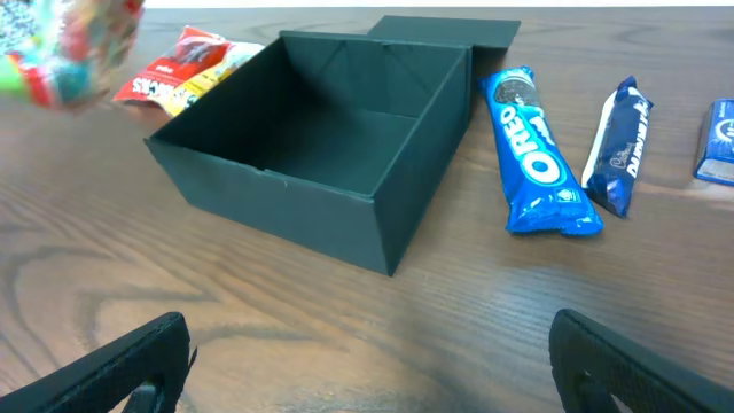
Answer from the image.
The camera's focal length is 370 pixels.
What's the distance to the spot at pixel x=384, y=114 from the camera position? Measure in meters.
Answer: Its depth is about 0.387 meters.
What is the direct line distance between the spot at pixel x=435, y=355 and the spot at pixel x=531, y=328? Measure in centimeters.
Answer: About 5.9 centimeters apart.
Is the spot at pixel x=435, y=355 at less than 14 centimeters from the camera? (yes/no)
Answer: no
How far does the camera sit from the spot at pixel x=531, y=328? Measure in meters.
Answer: Estimated at 0.219 meters.
